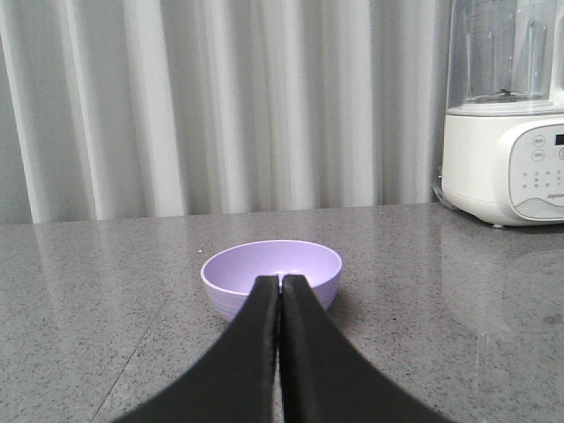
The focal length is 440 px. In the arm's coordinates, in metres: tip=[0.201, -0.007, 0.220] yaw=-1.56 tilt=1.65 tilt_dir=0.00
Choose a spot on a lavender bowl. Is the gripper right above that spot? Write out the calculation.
Lavender bowl: at (230, 272)
Going straight down, the gripper lands: below the image
Gap right in the image ≈ -0.059 m
Gap up in the image ≈ 0.308 m
Image right, in the arm's axes = (cos(yaw), sin(yaw)) = (cos(-1.56), sin(-1.56)) = (0.011, -1.000)
Image up, in the arm's axes = (-sin(yaw), cos(yaw)) = (1.000, 0.011)
Move = gap right * image right + gap up * image up = -0.059 * (0.011, -1.000) + 0.308 * (1.000, 0.011) = (0.307, 0.062) m
Goal = tip + move = (0.201, -0.007) + (0.307, 0.062) = (0.508, 0.055) m
Distance to move = sqrt(0.307^2 + 0.062^2) = 0.313 m
Lined up (within 0.02 m)? 0.313 >= 0.02, so no
